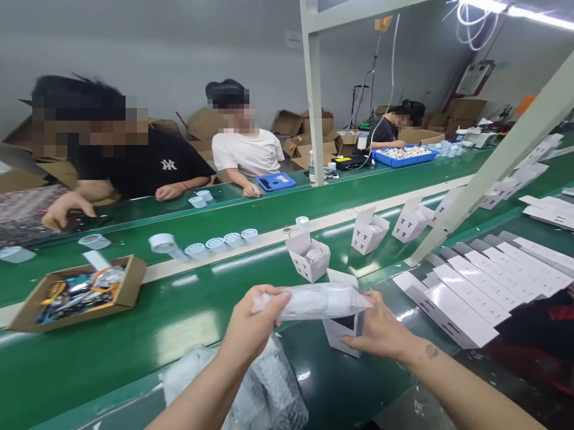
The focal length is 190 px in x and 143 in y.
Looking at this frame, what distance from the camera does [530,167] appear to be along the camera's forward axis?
0.69 m

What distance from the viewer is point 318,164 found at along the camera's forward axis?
97.8 centimetres

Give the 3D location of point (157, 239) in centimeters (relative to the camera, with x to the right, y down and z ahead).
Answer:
(-37.1, 9.7, 67.2)

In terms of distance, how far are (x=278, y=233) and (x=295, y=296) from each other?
490 millimetres

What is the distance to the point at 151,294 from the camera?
73.4 centimetres

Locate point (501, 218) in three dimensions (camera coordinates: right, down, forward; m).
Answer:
(1.007, 0.020, 0.689)

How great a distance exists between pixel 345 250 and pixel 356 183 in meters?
0.90

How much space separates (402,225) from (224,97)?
1157mm

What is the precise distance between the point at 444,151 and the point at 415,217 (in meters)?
1.32

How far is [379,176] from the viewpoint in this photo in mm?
1327

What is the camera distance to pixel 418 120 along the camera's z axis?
129.3cm

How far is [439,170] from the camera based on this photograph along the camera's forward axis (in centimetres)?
128.2

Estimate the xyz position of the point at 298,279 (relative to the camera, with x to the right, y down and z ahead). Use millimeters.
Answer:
(50, 355, 792)

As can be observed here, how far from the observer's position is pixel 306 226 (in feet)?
2.57

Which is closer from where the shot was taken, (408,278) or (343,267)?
(408,278)

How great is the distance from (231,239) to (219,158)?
2.505 ft

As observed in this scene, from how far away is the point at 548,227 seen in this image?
0.61 metres

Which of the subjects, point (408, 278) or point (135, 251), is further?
point (135, 251)

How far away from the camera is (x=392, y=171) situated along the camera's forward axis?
1.27 m

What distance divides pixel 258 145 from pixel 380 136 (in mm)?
943
